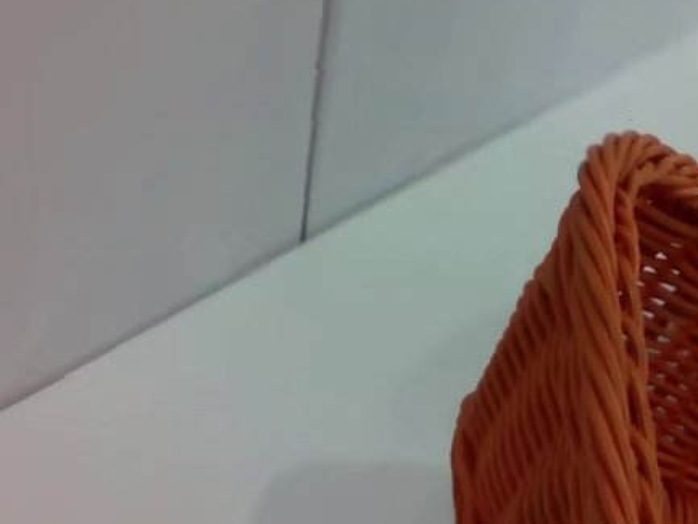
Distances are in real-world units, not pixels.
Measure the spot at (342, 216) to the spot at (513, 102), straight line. 165 mm.
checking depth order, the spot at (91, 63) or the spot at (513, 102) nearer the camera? The spot at (91, 63).
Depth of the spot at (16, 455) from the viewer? 454 mm.
